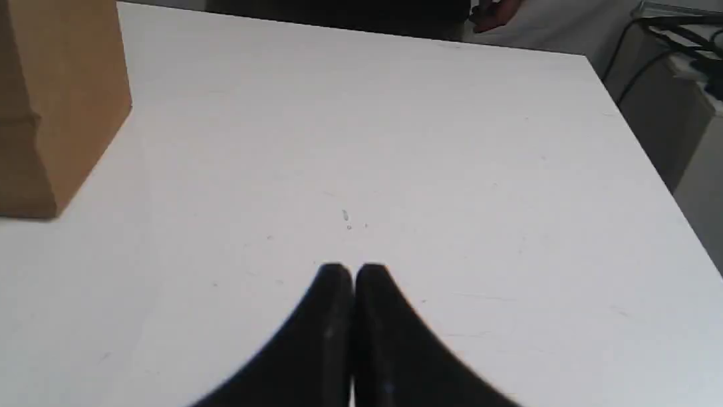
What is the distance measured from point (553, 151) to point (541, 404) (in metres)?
0.28

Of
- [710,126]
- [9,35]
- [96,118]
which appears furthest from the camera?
[710,126]

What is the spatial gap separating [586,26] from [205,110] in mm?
1213

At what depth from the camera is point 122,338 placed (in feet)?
1.00

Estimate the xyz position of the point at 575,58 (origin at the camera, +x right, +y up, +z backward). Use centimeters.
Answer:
(26.4, 18.0, -74.1)

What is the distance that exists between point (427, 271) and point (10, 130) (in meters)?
0.26

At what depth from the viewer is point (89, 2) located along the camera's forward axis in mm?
378

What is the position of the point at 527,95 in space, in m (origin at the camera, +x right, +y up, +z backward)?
(0.174, 0.114, -0.629)

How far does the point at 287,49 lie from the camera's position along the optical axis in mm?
624

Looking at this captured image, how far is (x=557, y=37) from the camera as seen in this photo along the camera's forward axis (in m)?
1.46

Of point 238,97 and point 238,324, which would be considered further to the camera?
point 238,97

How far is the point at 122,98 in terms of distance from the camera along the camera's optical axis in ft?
1.49

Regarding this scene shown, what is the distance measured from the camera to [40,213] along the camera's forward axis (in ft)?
1.19

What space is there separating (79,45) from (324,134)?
0.20m

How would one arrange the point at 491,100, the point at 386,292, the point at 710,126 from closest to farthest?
the point at 386,292 → the point at 491,100 → the point at 710,126

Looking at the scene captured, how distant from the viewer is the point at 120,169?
0.42 meters

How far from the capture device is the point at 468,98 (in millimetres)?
600

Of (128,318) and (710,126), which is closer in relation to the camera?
(128,318)

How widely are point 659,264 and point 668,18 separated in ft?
3.61

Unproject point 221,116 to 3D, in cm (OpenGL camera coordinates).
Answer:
(-11.8, 7.3, -49.5)

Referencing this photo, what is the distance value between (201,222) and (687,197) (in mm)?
948

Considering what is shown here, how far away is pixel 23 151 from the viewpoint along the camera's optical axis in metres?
0.34

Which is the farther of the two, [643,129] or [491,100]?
[643,129]
